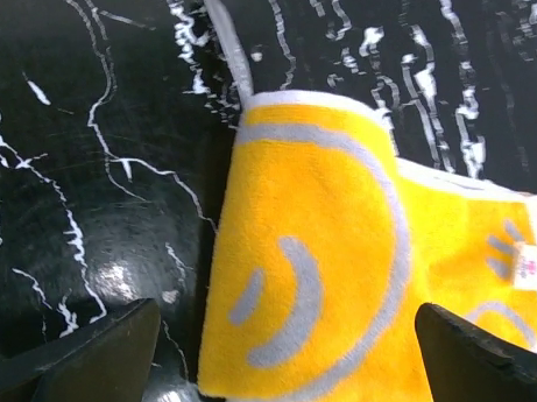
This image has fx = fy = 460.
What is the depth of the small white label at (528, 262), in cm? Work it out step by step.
Actual span ≈ 3.1 cm
Edges: (527, 289), (530, 244)
Apparent span = √((530 - 527)² + (289 - 244)²) = 45 px
Depth = focal length × actual span / apparent span = 460 × 3.1 / 45 = 31.7 cm
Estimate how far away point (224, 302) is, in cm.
18.5
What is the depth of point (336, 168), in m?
0.183
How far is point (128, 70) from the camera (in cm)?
19.3
